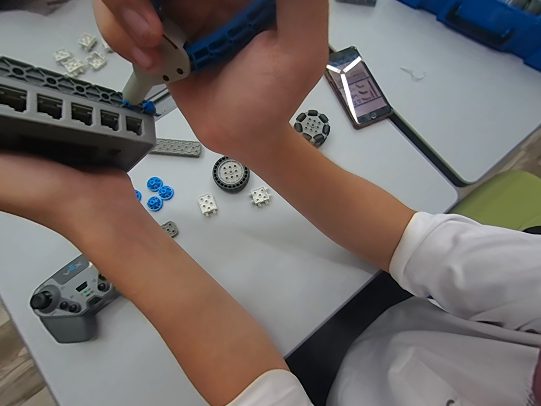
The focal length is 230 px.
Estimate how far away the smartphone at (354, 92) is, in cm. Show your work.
Edge pixels: (334, 52), (375, 123)
True size across the view ≈ 15.4 cm
Apparent size = sqrt((375 - 334)^2 + (123 - 52)^2) = 82 px
Distance = focal length * true size / apparent size = 230 * 15.4 / 82 = 43.2 cm
